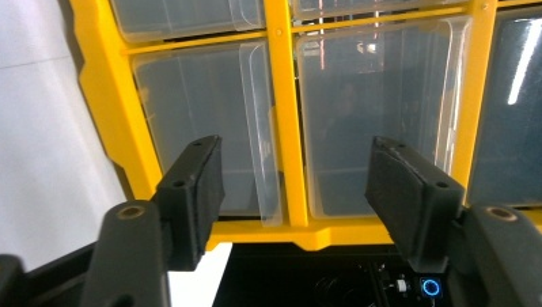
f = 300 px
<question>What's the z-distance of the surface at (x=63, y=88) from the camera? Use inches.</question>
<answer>6.0 in</answer>
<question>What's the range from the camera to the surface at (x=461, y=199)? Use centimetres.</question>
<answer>7.5 cm</answer>
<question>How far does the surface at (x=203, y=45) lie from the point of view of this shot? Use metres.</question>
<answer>0.158 m</answer>
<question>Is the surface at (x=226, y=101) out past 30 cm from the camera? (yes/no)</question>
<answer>no</answer>
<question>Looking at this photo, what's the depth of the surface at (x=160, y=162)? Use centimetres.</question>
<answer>19.1 cm</answer>
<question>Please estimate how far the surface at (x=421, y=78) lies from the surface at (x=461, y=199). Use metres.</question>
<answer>0.100 m</answer>
